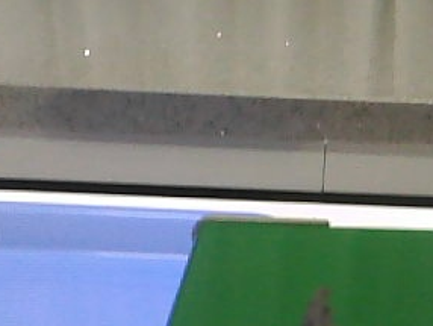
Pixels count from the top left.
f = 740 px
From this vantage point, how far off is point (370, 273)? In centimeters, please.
Roughly 38.5 cm.
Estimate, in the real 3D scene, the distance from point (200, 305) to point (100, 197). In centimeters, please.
Roughly 29.0 cm.
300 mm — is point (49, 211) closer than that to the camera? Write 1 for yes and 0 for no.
0
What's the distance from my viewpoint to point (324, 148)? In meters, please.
Roughly 0.609 m.
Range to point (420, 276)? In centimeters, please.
Roughly 38.0 cm.
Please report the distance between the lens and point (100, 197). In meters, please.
Roughly 0.633 m.
